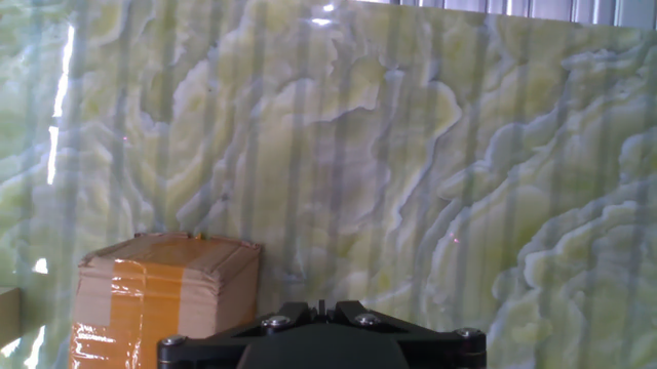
depth from camera for pixel (622, 228)
Use cm.
Answer:
42.0
From this vantage point, how far off is pixel (45, 155) in cm?
Answer:
41.1
Please report the distance between the lens and pixel (253, 96). Use cm.
Answer:
41.1
What's the range from the camera to pixel (134, 161) in cm?
Answer:
41.2
What is the distance between the camera and pixel (355, 96) in cm?
Answer:
41.2
